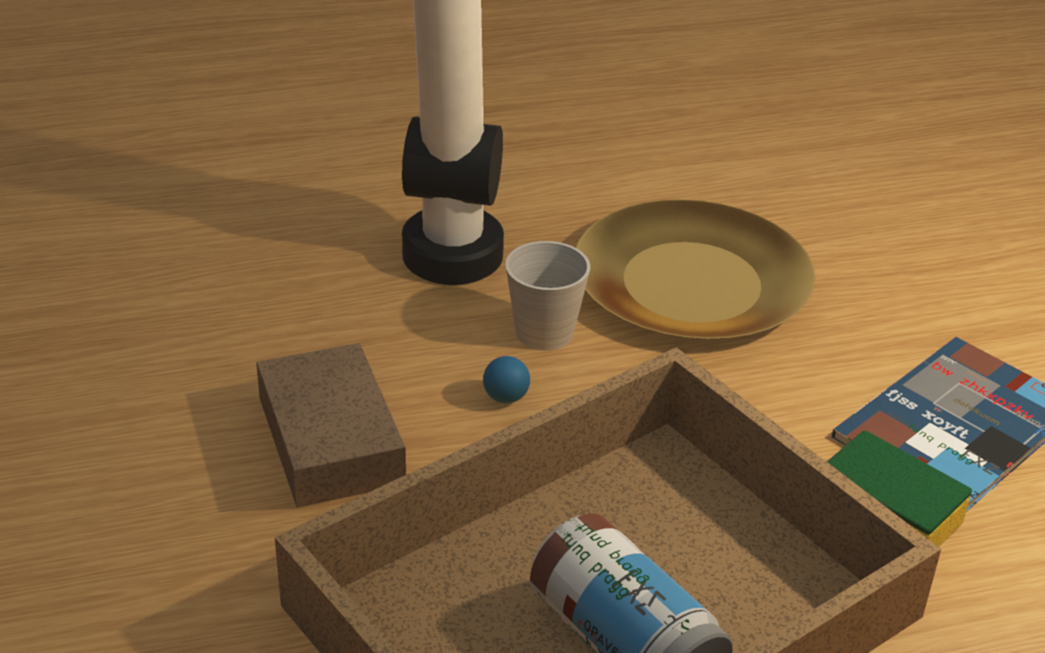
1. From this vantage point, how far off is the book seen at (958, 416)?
1.40 meters
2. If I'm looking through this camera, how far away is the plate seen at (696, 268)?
1.58 meters
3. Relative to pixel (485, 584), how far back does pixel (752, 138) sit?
0.57 meters
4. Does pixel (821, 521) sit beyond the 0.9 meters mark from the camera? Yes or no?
yes
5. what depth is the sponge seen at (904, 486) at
1.28 meters
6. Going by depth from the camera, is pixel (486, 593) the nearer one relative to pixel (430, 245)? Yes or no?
yes
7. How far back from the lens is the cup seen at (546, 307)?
1.43 meters
